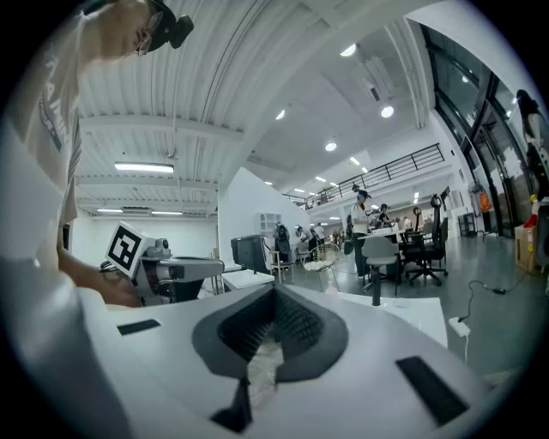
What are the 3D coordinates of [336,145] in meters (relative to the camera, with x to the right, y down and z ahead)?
(3.056, -3.799, 5.692)

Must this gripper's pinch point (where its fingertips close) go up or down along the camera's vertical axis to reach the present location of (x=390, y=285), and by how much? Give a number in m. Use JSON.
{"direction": "down", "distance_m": 0.879}

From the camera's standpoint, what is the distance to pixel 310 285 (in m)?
2.154

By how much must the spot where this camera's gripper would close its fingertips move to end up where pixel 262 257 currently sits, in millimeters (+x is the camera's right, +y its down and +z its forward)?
(-302, 759, 2626)

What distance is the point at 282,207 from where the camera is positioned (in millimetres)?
4735

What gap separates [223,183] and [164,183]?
1530 mm

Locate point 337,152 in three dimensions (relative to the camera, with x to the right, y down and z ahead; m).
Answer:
(3.240, -3.608, 6.039)

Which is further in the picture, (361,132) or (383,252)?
(361,132)

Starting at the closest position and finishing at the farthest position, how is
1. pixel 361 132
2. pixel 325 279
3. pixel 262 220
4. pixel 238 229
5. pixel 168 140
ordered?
pixel 168 140, pixel 325 279, pixel 238 229, pixel 262 220, pixel 361 132

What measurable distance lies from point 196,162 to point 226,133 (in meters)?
1.103

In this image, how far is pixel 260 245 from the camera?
2773mm

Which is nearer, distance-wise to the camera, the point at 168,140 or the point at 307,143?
the point at 168,140

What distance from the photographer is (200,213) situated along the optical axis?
4773 mm

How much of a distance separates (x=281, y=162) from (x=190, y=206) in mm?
5199

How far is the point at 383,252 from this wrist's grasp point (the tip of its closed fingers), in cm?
176.8

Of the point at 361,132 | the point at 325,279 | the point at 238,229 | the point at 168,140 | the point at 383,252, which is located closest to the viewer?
the point at 383,252

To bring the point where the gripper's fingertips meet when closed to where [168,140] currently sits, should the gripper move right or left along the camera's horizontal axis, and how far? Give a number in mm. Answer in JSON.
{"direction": "left", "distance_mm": 1753}

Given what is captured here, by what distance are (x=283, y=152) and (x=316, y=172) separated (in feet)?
8.236

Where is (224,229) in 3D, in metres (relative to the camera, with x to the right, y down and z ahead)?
(-1.177, 0.208, 2.811)

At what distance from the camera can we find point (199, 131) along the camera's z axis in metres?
1.426

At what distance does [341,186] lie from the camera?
6.165 meters

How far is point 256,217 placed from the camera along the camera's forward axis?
398.6 cm

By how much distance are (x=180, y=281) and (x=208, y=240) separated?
5245 millimetres

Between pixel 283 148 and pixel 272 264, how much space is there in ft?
18.333

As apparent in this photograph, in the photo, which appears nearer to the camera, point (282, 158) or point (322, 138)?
point (322, 138)

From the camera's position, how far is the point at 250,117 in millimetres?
1501

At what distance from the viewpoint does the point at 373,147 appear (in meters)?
4.891
